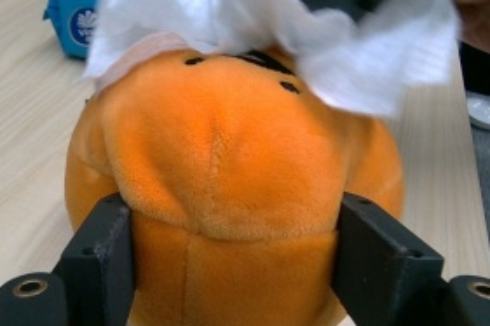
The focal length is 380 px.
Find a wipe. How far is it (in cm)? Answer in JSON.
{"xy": [372, 56], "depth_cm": 10.1}
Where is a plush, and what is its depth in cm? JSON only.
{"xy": [231, 159], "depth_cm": 8.2}
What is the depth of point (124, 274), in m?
0.084
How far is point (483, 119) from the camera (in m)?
1.388
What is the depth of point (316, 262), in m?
0.087
